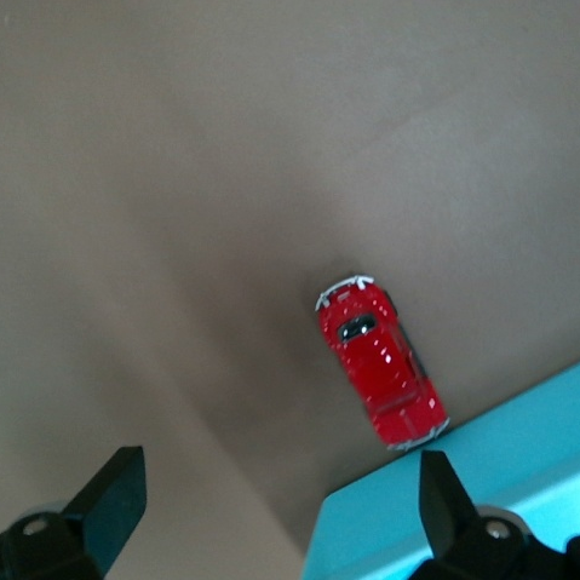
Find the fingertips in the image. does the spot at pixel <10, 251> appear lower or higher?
Higher.
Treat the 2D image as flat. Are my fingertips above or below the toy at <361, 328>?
Below.
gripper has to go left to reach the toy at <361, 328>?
No
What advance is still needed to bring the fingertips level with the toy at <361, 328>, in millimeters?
113 mm.
